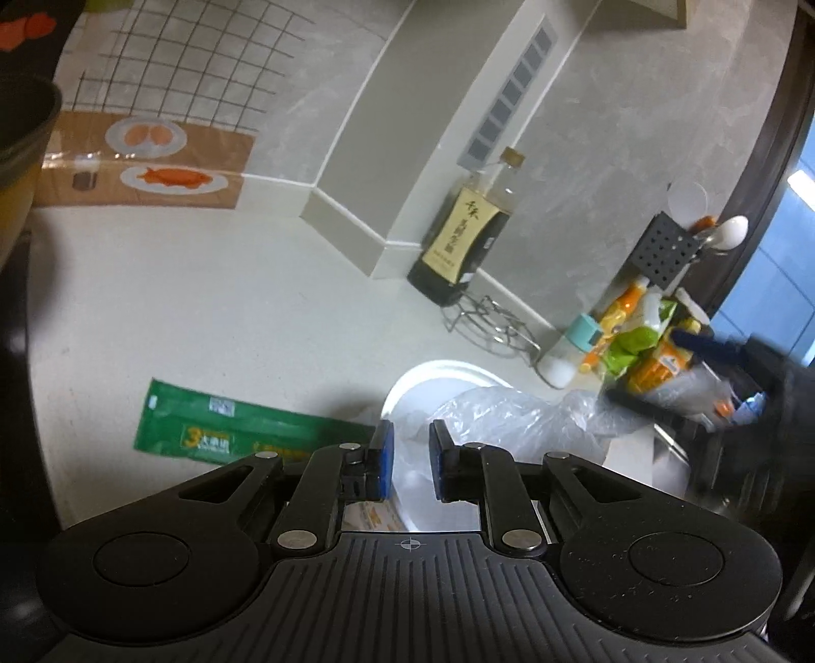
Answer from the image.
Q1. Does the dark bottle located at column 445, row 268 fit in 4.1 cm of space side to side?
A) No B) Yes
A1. A) No

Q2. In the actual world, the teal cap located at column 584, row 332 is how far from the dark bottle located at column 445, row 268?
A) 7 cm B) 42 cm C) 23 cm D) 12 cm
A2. C) 23 cm

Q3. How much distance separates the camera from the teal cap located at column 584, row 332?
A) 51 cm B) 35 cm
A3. A) 51 cm

